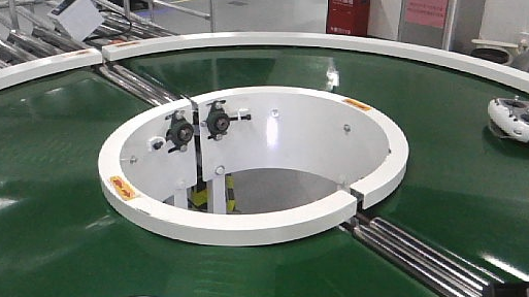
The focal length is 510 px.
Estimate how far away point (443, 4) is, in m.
3.309
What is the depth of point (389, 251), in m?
0.816
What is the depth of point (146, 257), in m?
0.796
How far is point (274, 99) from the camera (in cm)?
132.7
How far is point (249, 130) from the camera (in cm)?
135.3
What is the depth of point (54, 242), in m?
0.837
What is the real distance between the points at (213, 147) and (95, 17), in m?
1.063
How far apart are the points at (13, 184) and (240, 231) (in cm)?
49.9
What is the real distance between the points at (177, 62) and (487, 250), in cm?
123.5
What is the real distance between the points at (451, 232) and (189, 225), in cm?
43.9
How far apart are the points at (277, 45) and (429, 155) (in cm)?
84.8
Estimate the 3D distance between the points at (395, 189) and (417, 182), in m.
0.076
